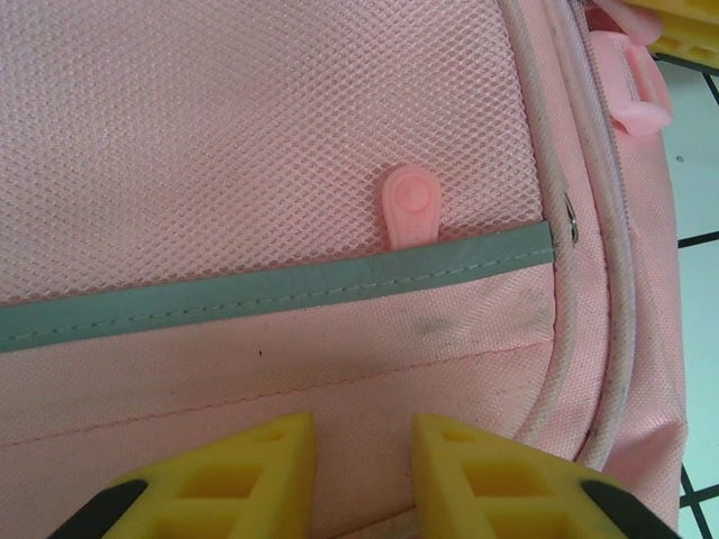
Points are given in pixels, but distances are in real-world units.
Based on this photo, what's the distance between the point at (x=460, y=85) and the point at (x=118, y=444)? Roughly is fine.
115 millimetres
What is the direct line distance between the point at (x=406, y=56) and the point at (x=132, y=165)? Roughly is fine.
68 millimetres
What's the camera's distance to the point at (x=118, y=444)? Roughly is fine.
98 millimetres
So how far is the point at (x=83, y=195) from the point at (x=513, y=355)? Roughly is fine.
105 millimetres
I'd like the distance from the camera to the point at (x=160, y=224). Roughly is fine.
97 millimetres
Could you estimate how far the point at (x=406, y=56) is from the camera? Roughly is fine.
107 millimetres
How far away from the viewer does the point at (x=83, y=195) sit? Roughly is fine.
95 millimetres
